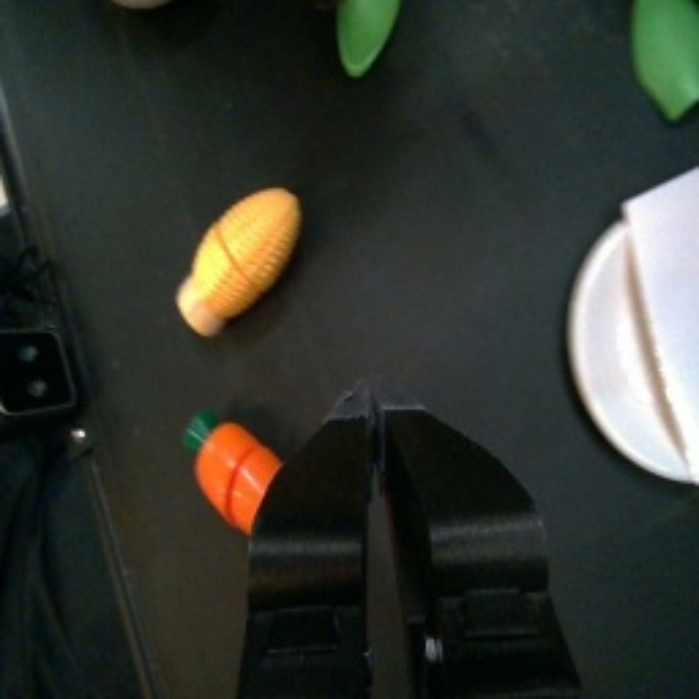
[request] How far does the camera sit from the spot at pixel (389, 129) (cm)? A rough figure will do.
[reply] 25 cm.
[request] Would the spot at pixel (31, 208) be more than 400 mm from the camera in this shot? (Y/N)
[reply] N.
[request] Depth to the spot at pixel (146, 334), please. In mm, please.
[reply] 277 mm.
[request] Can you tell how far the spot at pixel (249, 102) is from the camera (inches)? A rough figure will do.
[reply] 11 in.
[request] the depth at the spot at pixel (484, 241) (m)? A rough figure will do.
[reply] 0.23 m.
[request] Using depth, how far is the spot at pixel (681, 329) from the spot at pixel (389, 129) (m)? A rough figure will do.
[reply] 0.17 m.
